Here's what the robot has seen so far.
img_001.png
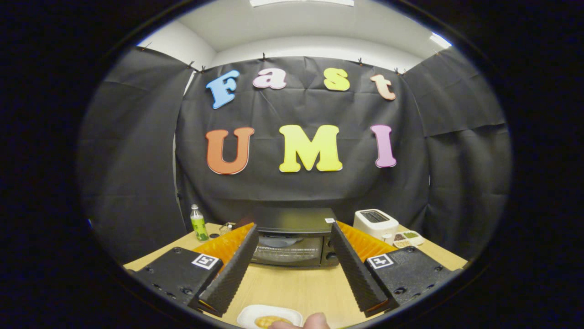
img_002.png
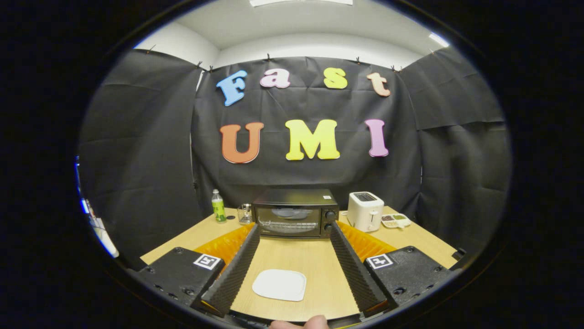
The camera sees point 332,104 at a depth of 37.4 inches.
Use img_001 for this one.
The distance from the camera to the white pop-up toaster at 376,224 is 16.9 inches.
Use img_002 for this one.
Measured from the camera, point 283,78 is 36.4 inches away.
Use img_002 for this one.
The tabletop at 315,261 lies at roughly 16.5 inches from the camera.
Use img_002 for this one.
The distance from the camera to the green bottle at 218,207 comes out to 26.1 inches.
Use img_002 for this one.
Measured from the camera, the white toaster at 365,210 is 21.6 inches away.
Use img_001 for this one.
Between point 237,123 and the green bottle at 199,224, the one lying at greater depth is point 237,123.
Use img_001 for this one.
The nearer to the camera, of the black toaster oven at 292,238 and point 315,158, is the black toaster oven at 292,238.
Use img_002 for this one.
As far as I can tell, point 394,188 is 37.0 inches from the camera.
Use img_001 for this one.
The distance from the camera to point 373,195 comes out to 31.6 inches.
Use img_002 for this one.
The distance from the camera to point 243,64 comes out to 35.2 inches.
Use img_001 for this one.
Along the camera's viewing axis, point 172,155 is 28.0 inches out.
